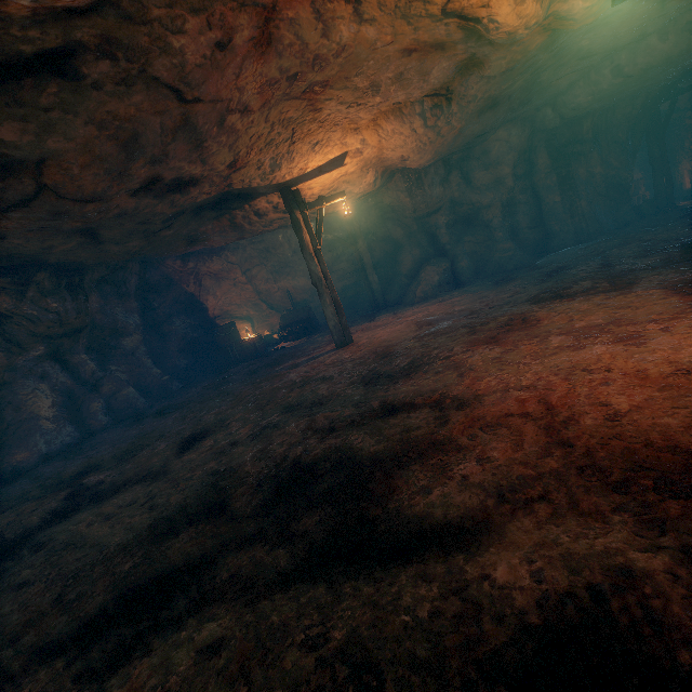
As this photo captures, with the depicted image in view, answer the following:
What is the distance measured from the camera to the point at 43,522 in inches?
202

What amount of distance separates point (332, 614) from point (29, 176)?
6.61 metres

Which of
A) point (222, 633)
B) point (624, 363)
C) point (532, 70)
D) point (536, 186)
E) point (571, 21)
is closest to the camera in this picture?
point (222, 633)

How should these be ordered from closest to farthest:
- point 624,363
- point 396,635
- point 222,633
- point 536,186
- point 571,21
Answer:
point 396,635, point 222,633, point 624,363, point 571,21, point 536,186

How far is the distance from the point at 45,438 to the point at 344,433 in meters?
9.57

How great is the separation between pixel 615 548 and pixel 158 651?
9.61 feet

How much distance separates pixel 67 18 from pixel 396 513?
5.52 m

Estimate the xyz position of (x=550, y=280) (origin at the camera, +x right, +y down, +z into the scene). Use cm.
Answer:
(499, -159, 842)

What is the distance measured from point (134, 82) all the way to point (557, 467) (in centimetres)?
632

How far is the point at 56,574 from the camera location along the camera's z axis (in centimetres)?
365

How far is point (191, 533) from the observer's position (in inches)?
142

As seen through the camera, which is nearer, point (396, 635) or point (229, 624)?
point (396, 635)

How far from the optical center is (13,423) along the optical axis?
938 centimetres

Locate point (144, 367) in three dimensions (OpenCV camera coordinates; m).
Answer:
(-7.69, 0.80, 13.20)

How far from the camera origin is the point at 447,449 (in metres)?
3.54

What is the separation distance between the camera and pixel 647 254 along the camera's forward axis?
8156mm

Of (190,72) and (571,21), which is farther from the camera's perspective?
(571,21)

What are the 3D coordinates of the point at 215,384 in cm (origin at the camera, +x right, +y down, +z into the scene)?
(-427, 126, 1134)

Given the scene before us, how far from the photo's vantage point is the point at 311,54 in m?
5.57

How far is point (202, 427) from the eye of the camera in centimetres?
712

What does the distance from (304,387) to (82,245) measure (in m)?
6.08

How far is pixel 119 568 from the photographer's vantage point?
3.41 meters

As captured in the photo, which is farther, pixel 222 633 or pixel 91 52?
pixel 91 52
